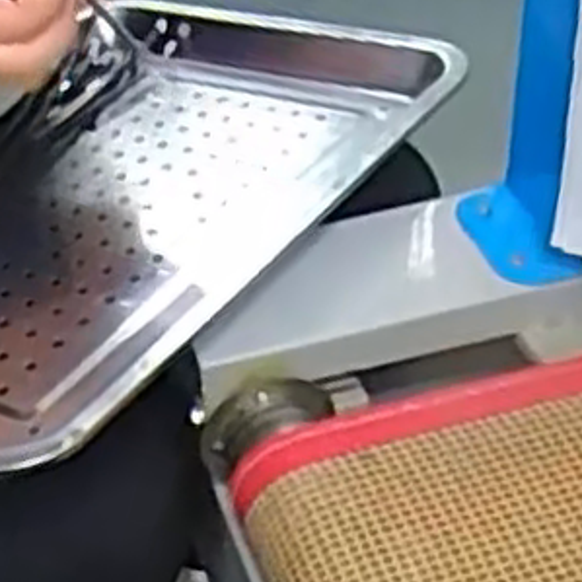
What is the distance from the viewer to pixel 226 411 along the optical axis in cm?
60.8

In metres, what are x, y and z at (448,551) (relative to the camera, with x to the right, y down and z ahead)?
(0.064, 0.106, 0.545)

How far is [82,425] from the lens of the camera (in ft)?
1.796

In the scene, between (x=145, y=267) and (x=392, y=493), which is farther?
(x=145, y=267)

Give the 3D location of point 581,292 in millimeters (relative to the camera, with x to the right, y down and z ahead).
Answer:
(139, 1, 654)

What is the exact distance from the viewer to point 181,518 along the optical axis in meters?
0.682

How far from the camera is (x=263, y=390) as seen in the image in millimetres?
609

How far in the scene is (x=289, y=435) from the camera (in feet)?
1.917

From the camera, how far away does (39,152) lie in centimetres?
78.8

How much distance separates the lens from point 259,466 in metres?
0.585

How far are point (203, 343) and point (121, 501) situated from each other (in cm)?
10.2

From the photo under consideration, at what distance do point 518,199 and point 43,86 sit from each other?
1.076 ft

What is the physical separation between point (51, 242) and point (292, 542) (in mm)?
239

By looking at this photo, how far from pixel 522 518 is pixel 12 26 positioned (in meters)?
0.333

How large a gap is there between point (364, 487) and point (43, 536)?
0.596 ft

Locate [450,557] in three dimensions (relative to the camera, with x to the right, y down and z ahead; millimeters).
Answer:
(64, 108, 543)

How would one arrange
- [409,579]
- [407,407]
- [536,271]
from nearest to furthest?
[409,579], [407,407], [536,271]

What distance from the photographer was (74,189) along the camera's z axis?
0.753 metres

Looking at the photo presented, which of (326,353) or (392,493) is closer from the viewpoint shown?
(392,493)

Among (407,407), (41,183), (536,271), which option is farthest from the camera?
(41,183)

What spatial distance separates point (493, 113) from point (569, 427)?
1461 millimetres

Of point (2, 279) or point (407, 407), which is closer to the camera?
point (407, 407)

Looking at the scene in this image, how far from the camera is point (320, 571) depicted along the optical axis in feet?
1.780
